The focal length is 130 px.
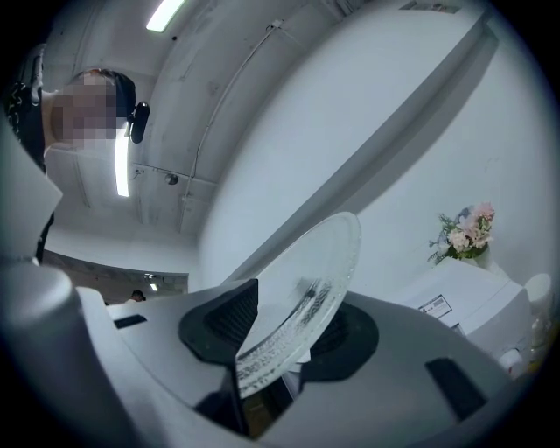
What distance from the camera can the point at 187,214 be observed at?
7.916ft

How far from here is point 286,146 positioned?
84.5 cm

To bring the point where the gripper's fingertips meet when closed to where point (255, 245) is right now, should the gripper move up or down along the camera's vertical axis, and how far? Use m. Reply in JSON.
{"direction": "down", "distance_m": 0.125}

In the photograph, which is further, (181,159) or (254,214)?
(181,159)

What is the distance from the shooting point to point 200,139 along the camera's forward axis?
1592 mm

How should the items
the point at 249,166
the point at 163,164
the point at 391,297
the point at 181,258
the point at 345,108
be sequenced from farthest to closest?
the point at 181,258 > the point at 163,164 > the point at 249,166 > the point at 345,108 > the point at 391,297

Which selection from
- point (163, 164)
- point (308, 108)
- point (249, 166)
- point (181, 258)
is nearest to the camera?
point (308, 108)

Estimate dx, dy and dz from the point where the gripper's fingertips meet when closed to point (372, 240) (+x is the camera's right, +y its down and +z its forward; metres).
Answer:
(0.429, 0.036, 0.412)

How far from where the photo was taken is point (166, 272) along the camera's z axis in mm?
2042

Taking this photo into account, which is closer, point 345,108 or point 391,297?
point 391,297

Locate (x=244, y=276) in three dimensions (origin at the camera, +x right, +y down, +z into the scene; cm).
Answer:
(-34.7, 56.8, 126.4)

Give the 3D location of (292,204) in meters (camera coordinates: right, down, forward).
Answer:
(0.076, -0.088, 0.712)

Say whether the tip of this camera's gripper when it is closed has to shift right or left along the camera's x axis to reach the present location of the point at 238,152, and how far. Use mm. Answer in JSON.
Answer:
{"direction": "left", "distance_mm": 535}

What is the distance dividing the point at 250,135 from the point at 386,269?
1.774 meters

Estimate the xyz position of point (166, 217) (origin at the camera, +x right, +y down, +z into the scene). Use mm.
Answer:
(-2489, -65, 2420)

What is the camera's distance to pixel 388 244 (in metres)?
0.462

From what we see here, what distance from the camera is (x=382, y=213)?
50.0 cm

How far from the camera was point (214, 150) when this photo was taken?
1.717 m

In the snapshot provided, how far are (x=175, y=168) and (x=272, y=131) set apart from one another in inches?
69.64

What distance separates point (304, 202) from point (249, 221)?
543 millimetres

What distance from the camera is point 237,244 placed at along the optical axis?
114.3cm

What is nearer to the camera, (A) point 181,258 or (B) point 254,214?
(B) point 254,214

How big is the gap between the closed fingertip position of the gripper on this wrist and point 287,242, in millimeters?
810

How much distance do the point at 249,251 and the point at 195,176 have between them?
1.750 m

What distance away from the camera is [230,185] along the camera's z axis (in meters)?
1.587

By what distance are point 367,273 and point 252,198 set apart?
3.082ft

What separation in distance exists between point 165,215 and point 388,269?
3.528 m
